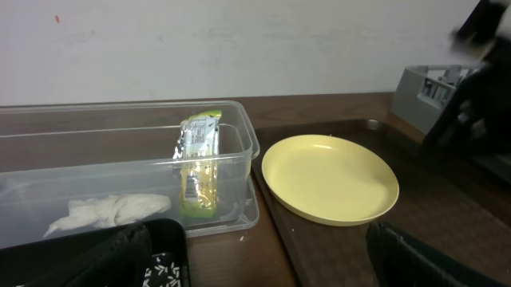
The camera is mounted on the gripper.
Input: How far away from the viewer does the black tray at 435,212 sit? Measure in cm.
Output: 33.0
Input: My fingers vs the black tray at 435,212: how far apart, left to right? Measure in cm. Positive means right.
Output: +22.9
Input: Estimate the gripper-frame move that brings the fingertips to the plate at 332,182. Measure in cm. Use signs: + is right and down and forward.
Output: [+10.6, +13.7, +23.4]
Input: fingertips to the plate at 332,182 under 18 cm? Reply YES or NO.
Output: NO.
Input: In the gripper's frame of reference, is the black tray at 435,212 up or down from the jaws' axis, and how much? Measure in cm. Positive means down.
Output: +15.2
